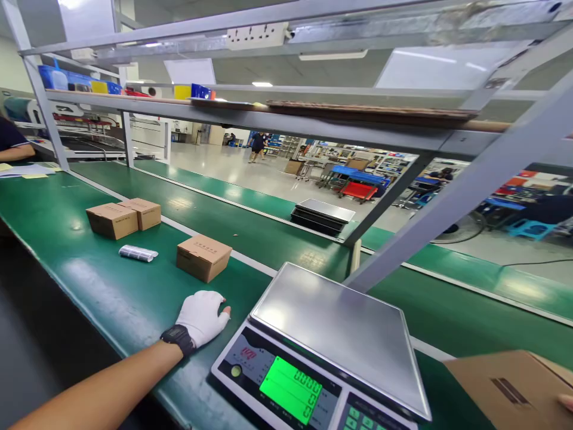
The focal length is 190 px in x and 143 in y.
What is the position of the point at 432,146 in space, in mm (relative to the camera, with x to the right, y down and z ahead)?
(230, -149, 392)

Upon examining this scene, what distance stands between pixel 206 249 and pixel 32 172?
1.303 metres

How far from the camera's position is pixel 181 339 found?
28.9cm

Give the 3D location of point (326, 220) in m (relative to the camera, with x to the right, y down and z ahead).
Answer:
(0.184, 0.033, 1.015)

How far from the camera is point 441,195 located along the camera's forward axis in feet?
1.343

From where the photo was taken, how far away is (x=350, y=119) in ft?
1.308

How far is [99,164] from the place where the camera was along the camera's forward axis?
1259 mm

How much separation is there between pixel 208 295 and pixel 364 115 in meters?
0.580

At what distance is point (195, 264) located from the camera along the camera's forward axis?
0.457 metres

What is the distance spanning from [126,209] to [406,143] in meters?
0.773

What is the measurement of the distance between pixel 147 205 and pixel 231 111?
0.503 meters

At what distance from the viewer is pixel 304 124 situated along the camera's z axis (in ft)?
1.389

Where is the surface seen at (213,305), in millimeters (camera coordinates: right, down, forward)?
(-157, 267, 388)

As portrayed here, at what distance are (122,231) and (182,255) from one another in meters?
0.286

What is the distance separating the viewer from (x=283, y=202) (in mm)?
6392

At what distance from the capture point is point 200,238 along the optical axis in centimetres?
51.1

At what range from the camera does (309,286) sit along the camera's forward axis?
47.8cm
